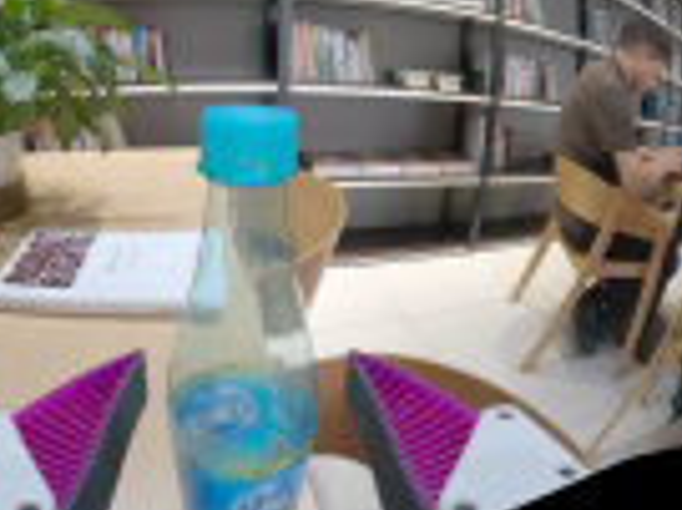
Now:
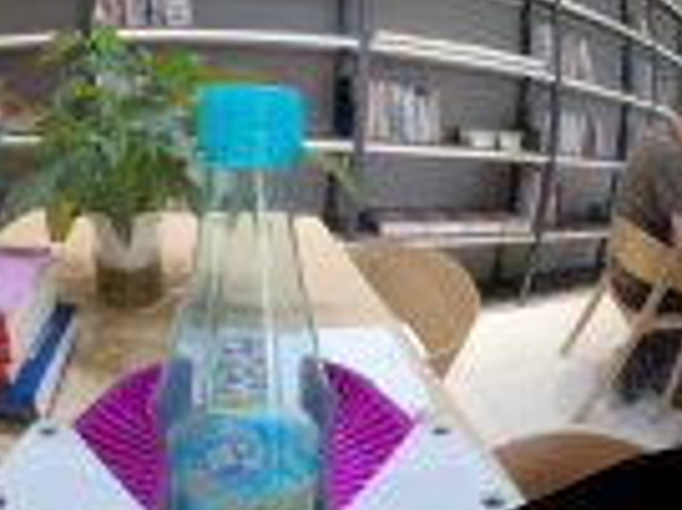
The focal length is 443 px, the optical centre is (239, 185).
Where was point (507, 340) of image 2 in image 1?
[453, 285]
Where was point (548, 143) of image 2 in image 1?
[490, 85]
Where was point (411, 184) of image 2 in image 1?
[348, 127]
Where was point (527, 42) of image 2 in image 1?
out of view
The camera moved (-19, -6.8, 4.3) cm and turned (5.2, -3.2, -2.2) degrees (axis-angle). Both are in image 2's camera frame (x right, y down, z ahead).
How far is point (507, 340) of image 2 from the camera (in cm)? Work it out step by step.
Match in image 1: (453, 285)
Lens distortion: too large to triangulate
Depth ≈ 167.7 cm
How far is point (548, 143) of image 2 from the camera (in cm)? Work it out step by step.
Match in image 1: (490, 85)
Lens distortion: too large to triangulate
Depth ≈ 186.3 cm
